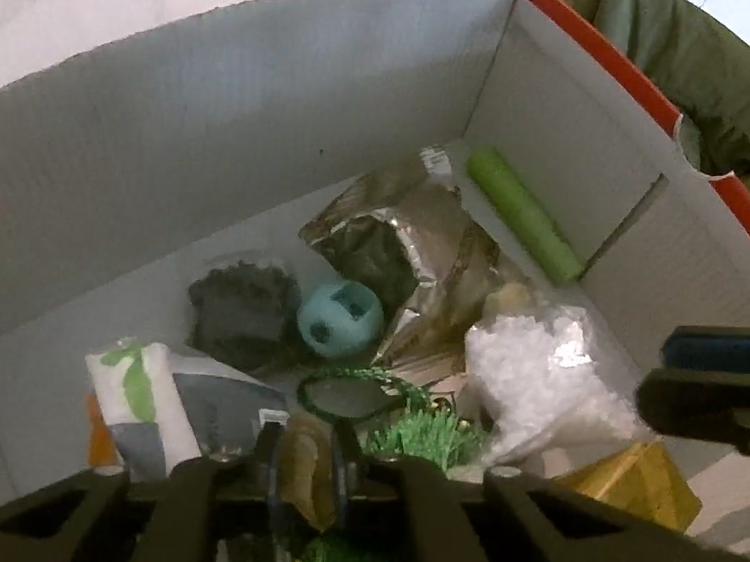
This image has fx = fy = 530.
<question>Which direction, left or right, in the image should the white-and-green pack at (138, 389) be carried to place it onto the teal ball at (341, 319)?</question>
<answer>Right.</answer>
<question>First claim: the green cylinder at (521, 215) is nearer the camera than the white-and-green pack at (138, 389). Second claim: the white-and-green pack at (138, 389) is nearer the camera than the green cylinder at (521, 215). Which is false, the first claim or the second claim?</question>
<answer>The first claim.</answer>
